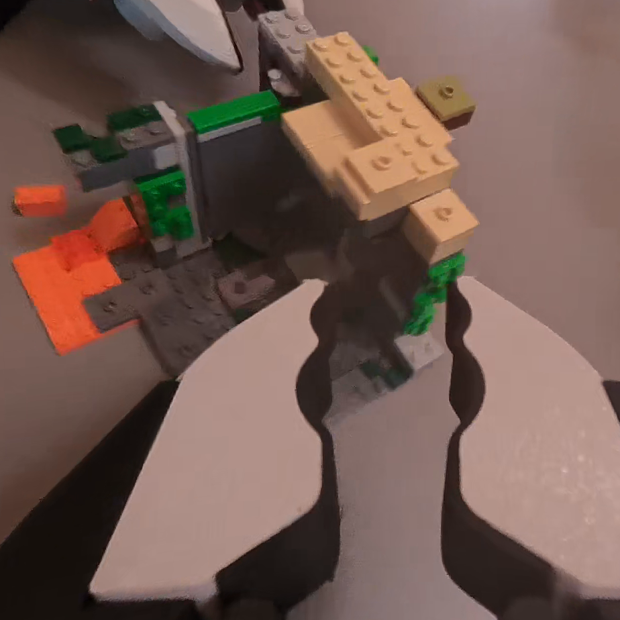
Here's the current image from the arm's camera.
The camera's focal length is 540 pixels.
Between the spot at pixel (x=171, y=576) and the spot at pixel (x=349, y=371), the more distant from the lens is the spot at pixel (x=349, y=371).
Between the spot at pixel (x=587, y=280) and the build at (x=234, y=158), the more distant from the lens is the spot at pixel (x=587, y=280).
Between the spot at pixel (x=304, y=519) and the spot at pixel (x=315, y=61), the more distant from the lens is the spot at pixel (x=315, y=61).
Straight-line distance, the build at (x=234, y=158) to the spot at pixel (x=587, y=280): 18 cm.
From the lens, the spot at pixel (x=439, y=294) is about 19 cm away.
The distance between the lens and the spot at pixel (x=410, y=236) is 17 cm.
